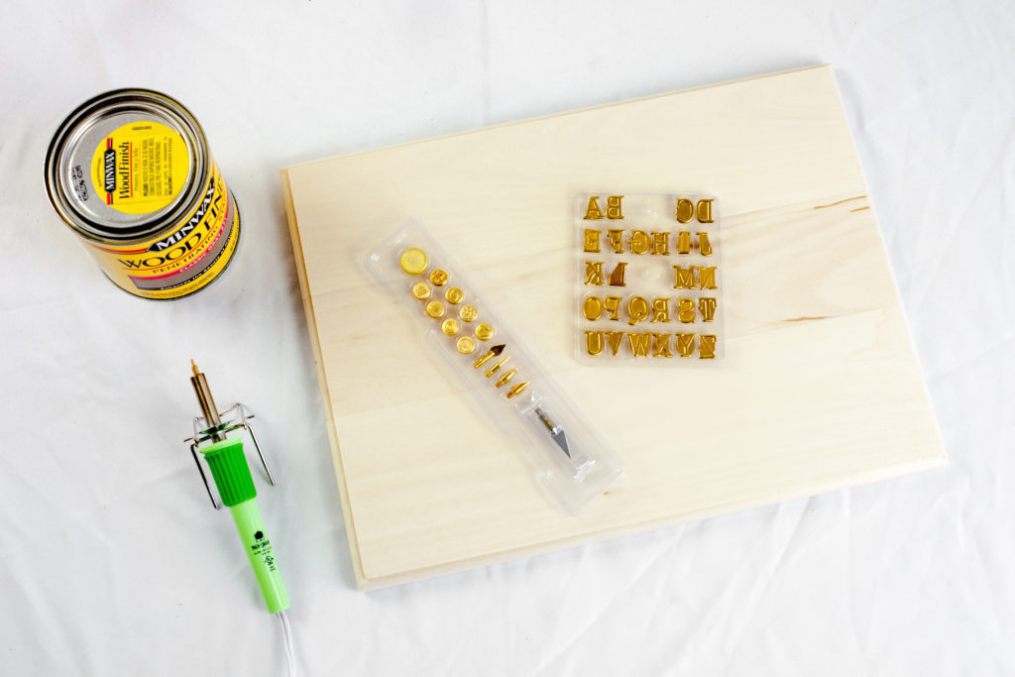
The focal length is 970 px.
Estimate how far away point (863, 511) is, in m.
0.552
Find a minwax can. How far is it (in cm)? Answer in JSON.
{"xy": [143, 193], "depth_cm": 44.7}
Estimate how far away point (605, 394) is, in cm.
52.3
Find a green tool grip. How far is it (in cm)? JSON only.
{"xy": [246, 515], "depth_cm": 50.3}
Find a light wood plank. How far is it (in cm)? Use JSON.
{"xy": [520, 260], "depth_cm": 53.2}
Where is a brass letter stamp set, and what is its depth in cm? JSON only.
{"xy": [495, 366], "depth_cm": 52.0}
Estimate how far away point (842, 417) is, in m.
0.528
